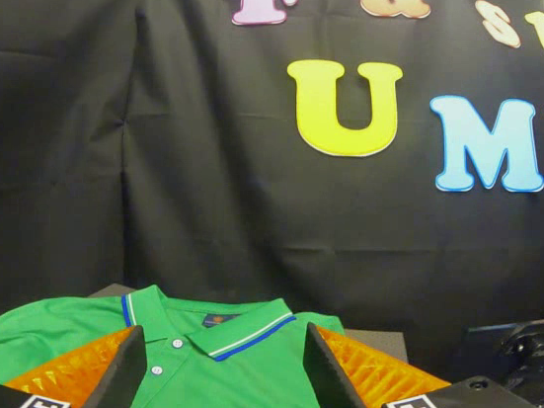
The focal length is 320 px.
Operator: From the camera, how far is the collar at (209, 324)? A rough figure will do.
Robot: 12 in.
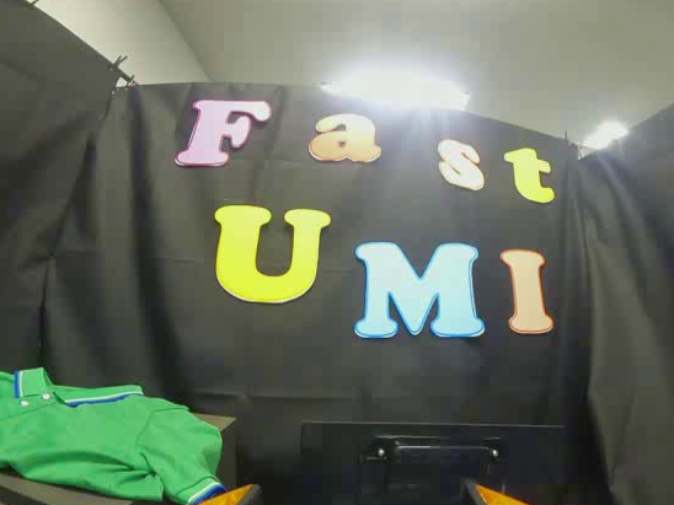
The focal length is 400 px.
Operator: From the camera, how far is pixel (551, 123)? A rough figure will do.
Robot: 111 in.
